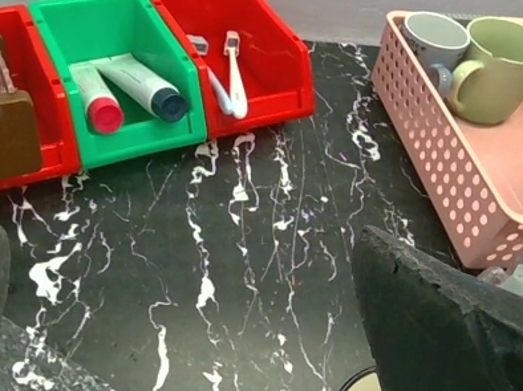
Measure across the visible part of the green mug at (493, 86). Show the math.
Real span ~ 11.7 cm
Edges: (481, 124), (515, 22)
Span in the image = sqrt((515 - 481)**2 + (124 - 22)**2) = 108 px
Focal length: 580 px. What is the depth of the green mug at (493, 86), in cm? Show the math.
Depth = focal length * real span / span in the image = 580 * 11.7 / 108 = 62.8 cm
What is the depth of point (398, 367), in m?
0.117
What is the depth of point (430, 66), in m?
0.580
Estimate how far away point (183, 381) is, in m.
0.406
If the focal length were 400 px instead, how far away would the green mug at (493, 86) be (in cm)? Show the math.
Depth = focal length * real span / span in the image = 400 * 11.7 / 108 = 43.3 cm
